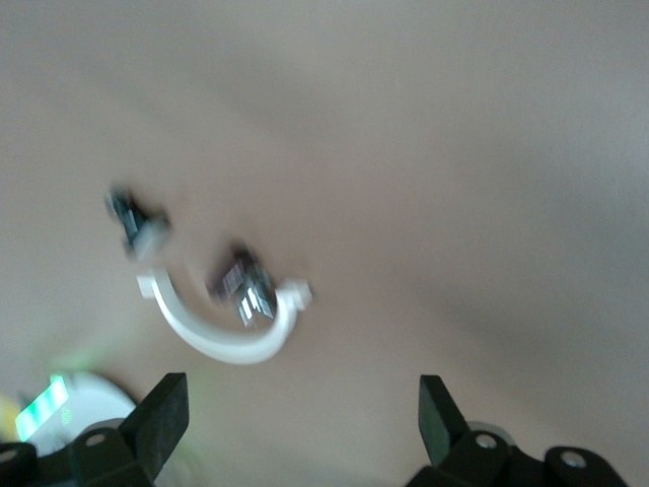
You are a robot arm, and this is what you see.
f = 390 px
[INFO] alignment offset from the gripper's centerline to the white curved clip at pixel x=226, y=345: Left: 0.106 m / down: 0.074 m.
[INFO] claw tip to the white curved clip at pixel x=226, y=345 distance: 0.308 m.
